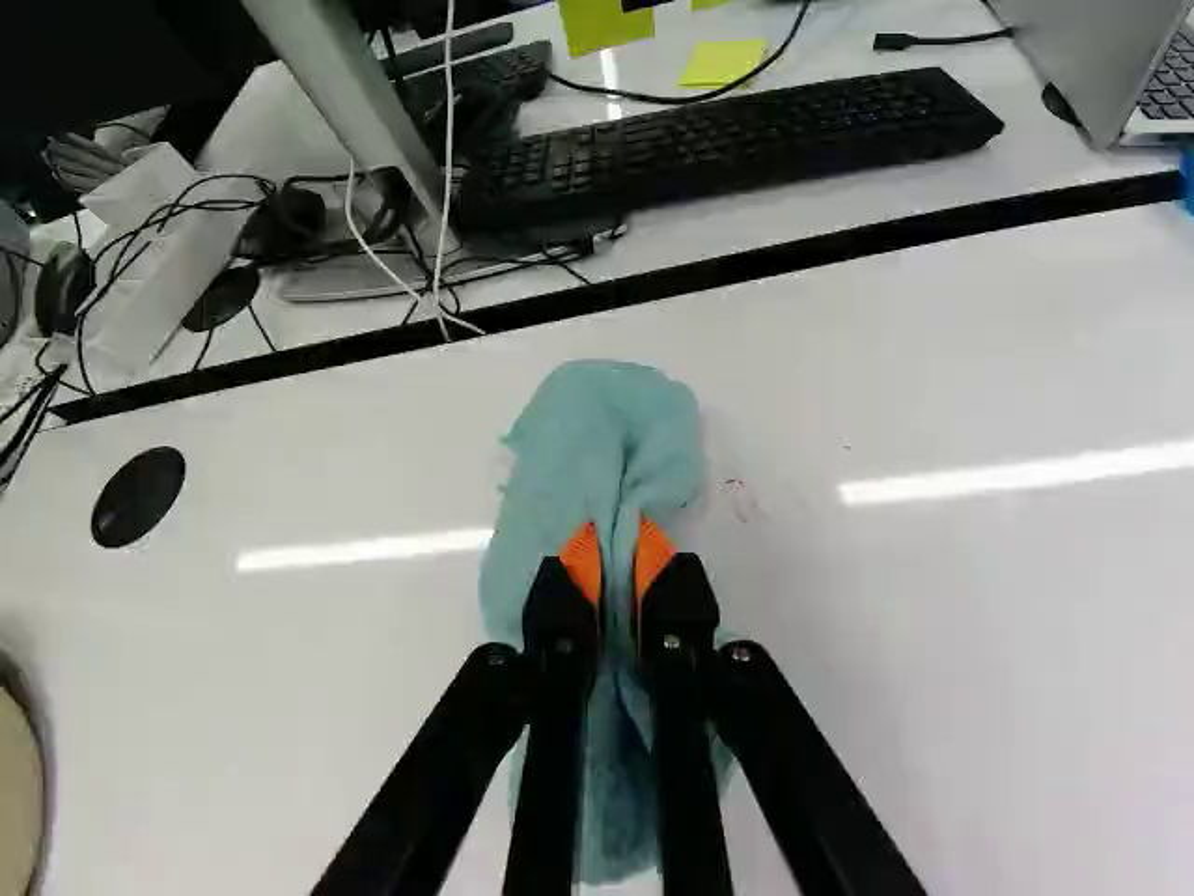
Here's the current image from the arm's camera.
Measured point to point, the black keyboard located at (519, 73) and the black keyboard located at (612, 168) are two hundred seventy millimetres apart.
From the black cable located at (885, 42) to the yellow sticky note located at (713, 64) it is one hundred sixty-nine millimetres.
